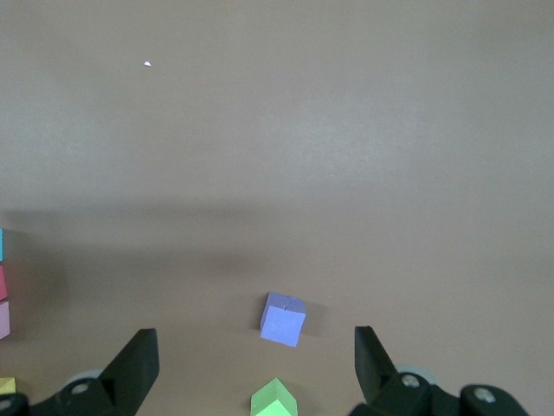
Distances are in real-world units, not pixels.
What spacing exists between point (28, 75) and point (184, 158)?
0.946 feet

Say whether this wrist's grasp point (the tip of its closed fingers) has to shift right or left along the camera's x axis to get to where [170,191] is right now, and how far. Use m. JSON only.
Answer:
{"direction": "left", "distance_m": 0.176}

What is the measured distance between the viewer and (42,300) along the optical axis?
59.7 cm

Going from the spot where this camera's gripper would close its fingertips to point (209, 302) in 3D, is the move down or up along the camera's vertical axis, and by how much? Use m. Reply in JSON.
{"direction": "down", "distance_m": 0.106}

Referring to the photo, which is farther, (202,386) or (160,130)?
(202,386)

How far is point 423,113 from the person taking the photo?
0.559 metres

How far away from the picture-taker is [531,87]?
552 millimetres

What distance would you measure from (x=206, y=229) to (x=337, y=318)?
283mm

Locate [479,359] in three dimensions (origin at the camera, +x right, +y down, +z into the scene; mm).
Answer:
(371, 277, 613)

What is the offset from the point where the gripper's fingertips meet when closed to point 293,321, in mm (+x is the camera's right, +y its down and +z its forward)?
(33, 123, 379)

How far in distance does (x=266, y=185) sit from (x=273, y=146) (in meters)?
0.068

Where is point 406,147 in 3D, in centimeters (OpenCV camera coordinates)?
(21.6, -10.4, 56.6)

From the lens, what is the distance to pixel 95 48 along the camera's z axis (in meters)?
0.545

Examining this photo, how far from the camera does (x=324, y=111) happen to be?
0.559 meters

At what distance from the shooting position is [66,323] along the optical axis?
60.2 centimetres

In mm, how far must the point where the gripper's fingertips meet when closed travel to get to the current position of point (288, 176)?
425

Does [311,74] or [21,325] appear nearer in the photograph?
[311,74]

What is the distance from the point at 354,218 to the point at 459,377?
0.362 metres

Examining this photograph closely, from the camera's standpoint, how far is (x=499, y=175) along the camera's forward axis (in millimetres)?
571

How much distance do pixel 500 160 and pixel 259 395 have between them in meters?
0.593

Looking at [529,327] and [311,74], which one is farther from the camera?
[529,327]

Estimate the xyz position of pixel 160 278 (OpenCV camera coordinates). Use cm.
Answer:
(-21.0, 12.3, 59.3)

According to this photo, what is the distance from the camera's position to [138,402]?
0.128 m

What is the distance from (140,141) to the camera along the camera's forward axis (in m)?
0.565

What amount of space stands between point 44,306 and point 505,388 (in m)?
0.863
